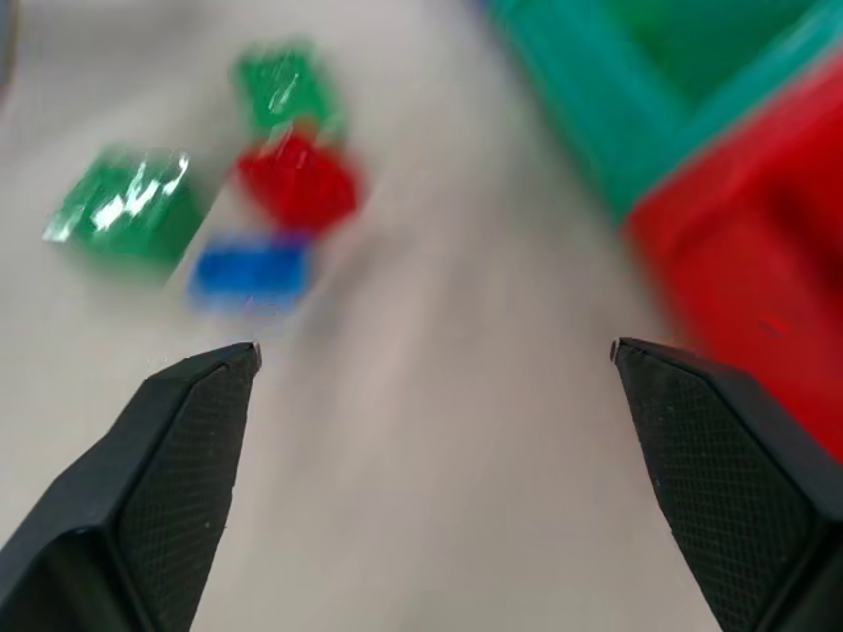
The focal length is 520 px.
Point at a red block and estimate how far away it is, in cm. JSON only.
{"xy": [299, 181], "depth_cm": 16.6}
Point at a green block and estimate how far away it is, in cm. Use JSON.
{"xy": [282, 82], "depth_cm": 19.7}
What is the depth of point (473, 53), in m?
0.241
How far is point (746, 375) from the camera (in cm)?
7.5
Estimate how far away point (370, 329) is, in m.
0.164
